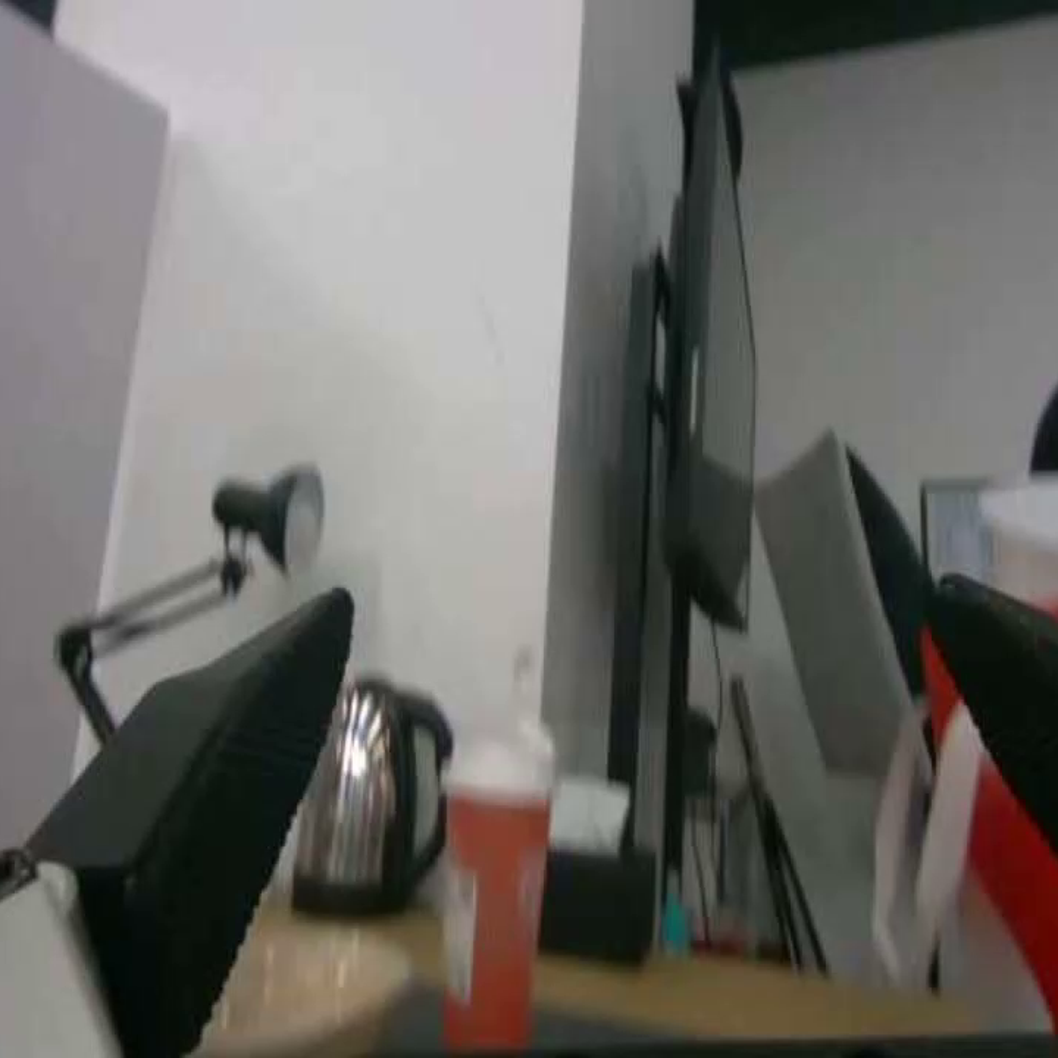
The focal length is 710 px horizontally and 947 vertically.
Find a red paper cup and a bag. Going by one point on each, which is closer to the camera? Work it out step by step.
Red paper cup: at (490, 895), depth ≈ 49.1 cm
Bag: at (1017, 882), depth ≈ 35.8 cm
Compare the depths: 35.8 < 49.1
Closer: bag
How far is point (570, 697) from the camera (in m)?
1.129
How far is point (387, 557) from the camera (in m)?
1.144
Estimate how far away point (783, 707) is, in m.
3.138
